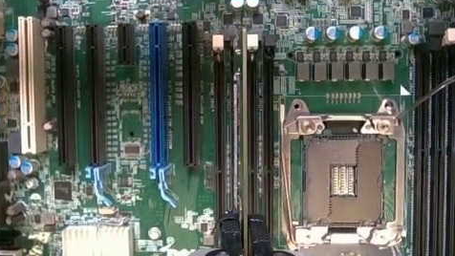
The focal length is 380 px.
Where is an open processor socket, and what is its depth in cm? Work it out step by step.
Location: (342, 168)
Edges: (343, 115), (343, 245)
Apparent span = 245 - 115 = 130 px
True span ≈ 8.2 cm
Distance from the camera = focal length · true span / apparent span = 380 · 8.2 / 130 = 24.0 cm
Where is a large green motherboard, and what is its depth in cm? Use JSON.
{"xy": [134, 120], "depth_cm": 24.5}
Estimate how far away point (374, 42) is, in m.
0.23
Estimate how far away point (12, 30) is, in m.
0.24
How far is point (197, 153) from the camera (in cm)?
23.9
